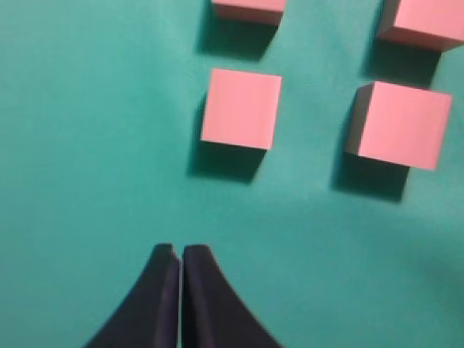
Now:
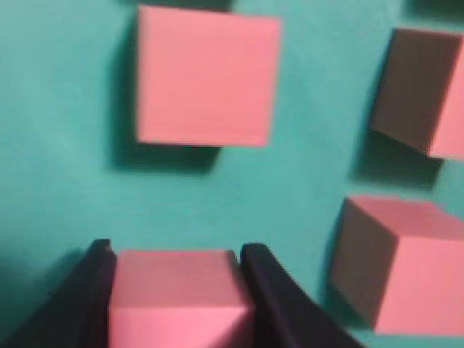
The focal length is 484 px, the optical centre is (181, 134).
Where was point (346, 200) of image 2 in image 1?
[357, 90]
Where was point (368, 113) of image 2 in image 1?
[373, 24]
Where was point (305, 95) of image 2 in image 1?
[326, 9]
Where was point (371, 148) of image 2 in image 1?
[376, 51]
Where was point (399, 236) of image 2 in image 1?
[378, 84]
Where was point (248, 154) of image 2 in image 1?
[286, 48]
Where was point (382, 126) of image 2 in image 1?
[380, 28]
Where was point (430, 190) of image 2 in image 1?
[427, 85]
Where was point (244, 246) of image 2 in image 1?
on the gripper
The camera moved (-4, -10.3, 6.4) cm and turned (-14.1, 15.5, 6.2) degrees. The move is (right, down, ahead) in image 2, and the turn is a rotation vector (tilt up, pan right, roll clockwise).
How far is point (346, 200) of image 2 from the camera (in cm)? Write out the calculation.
In image 1: (357, 90)
Lens distortion: small
With the camera's turn undone = (357, 90) rotated by (14.1, -15.5, -6.2) degrees = (212, -42)
Parallax in y = -42 - 200 = -242 px
Pixels from centre = -42 - 134 = -176 px
Depth = (focal length × move down - pixels from centre × move ahead) / parallax = (484 × (-10.3) - (-176) × 6.4) / (-242) = (-4985.2 - (-1126.4)) / (-242) = -3858.8 / (-242) = 15.9 cm
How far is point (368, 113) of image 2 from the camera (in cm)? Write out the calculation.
In image 1: (373, 24)
Lens distortion: small
With the camera's turn undone = (373, 24) rotated by (14.1, -15.5, -6.2) degrees = (224, -114)
Parallax in y = -114 - 113 = -227 px
Pixels from centre = -114 - 134 = -248 px
Depth = (focal length × move down - pixels from centre × move ahead) / parallax = (484 × (-10.3) - (-248) × 6.4) / (-227) = (-4985.2 - (-1587.2)) / (-227) = -3398 / (-227) = 15.0 cm
